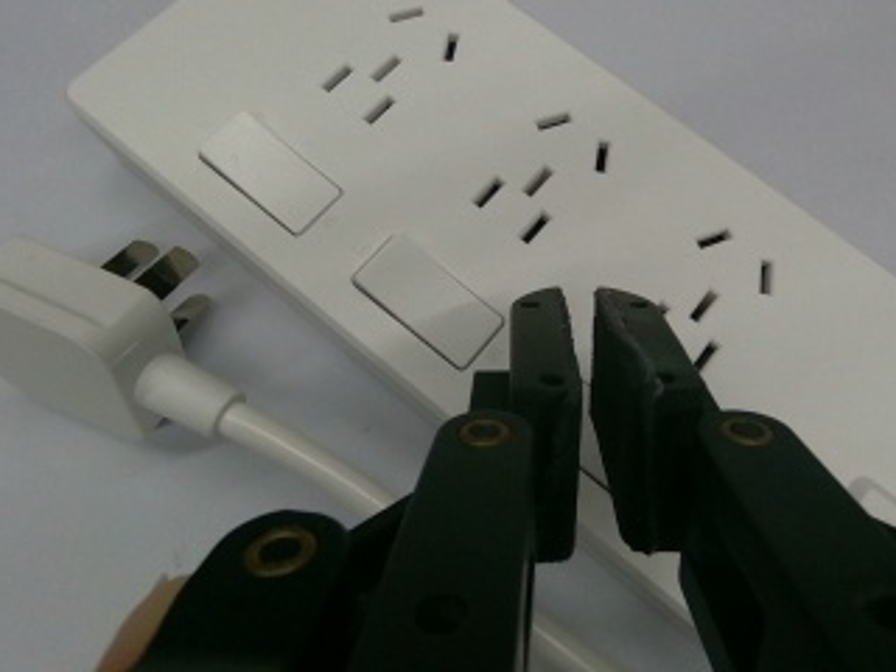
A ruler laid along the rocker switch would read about 2.9 cm.
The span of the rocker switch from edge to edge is 1.3 cm.
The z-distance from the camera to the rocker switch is 12.1 cm.
